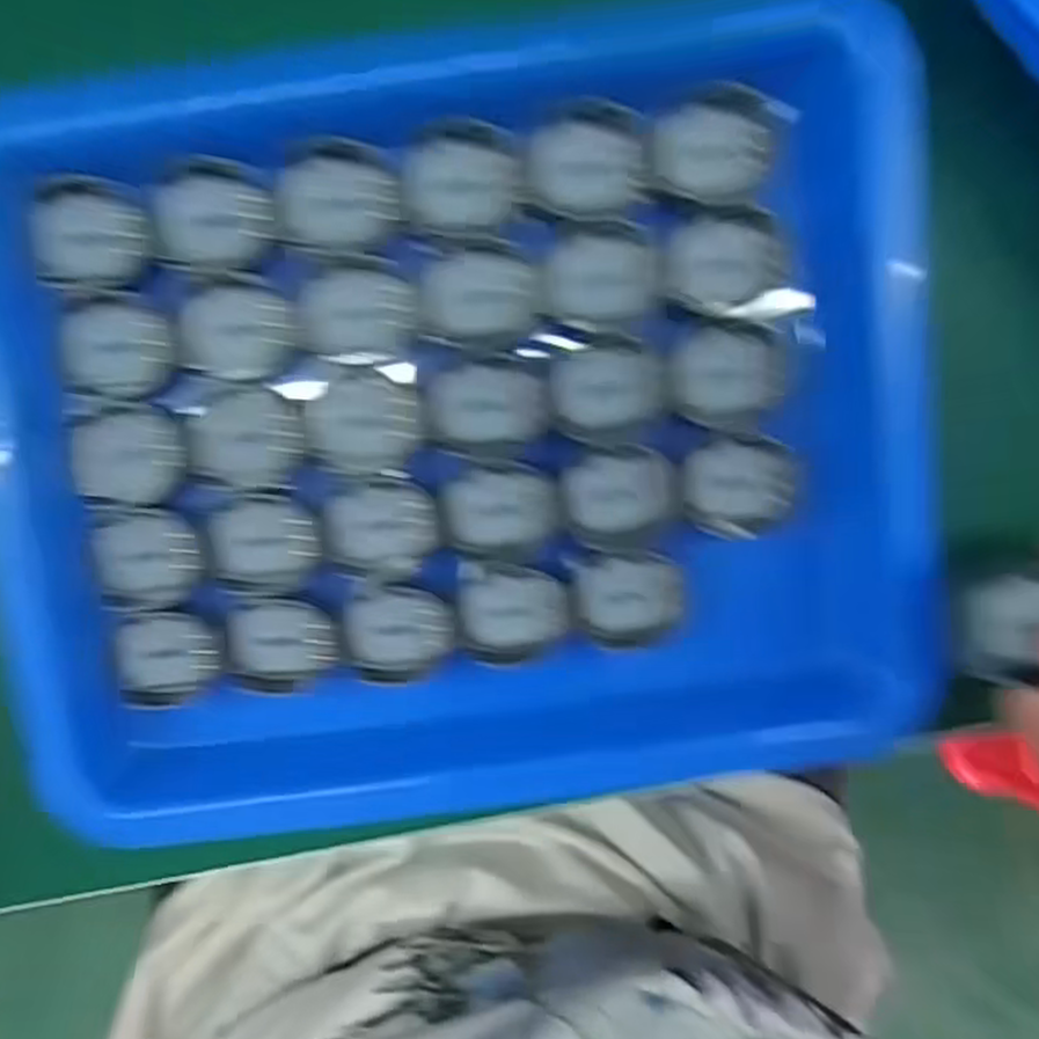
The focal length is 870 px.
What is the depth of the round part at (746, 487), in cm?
21.4
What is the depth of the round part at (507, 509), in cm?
21.7
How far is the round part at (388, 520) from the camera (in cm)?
21.7
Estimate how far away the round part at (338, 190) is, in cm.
20.3
